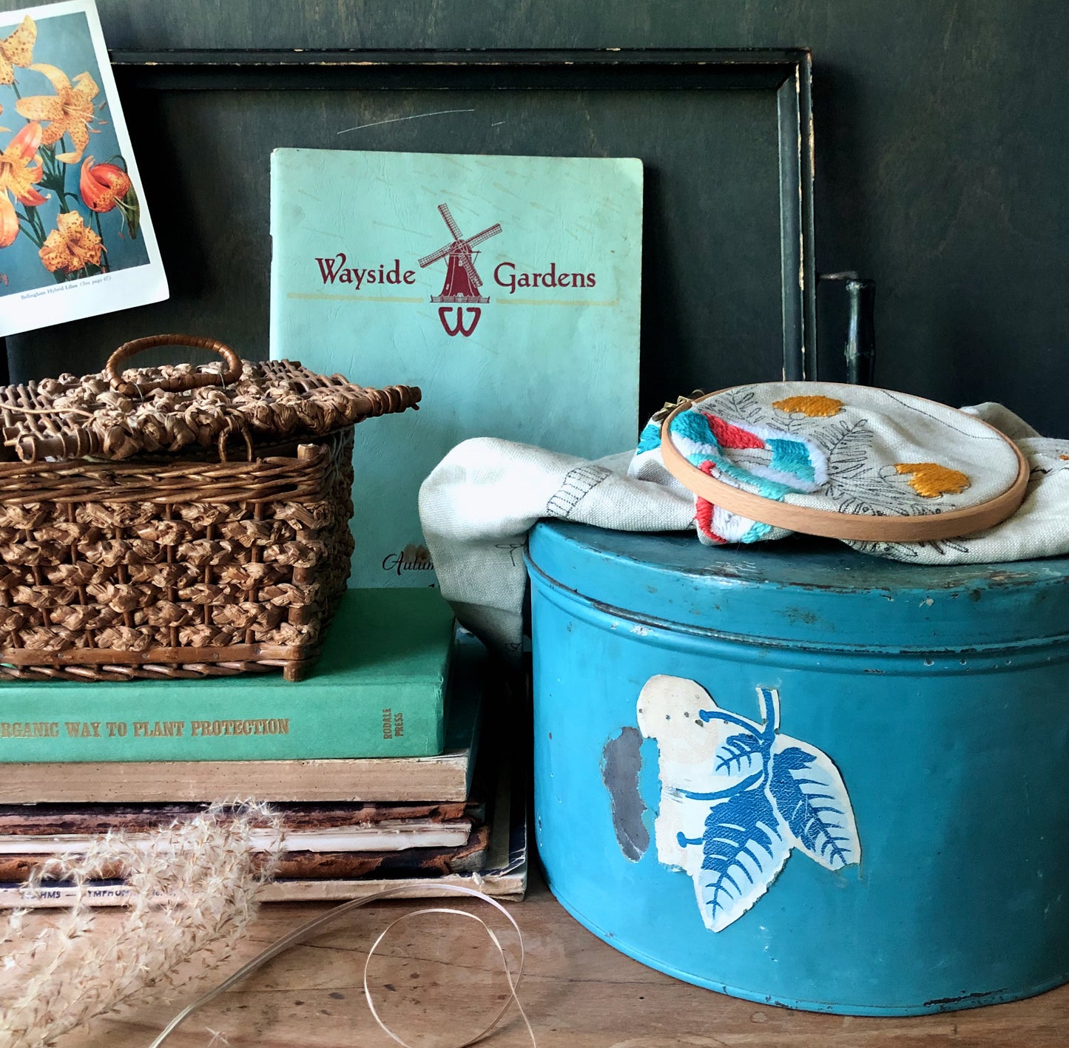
The range from the camera to the wooden embroidery hoop at (x=843, y=521) is 68.2 centimetres.
The range from the camera to the dark wooden picture frame at (x=525, y=81) is 96.0 centimetres.
The range from the camera to the surface at (x=380, y=105) is 96.7 centimetres.
The range from the camera to the blue leaf decal at (x=739, y=857) is 70.5 centimetres.
The range from the camera to the basket handle at (x=175, y=379) is 79.8 centimetres.
